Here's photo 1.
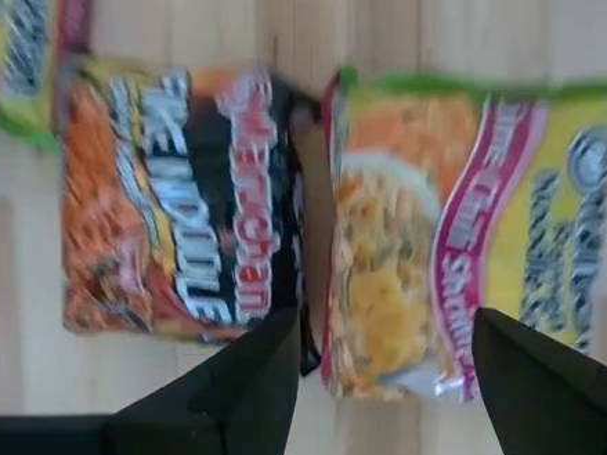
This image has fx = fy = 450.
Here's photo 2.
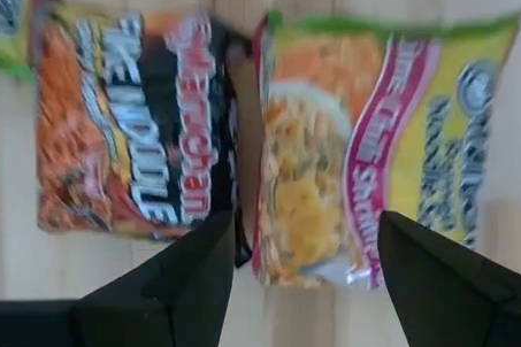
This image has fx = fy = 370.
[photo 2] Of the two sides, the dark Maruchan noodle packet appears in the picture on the left.
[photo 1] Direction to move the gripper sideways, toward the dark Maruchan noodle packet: left.
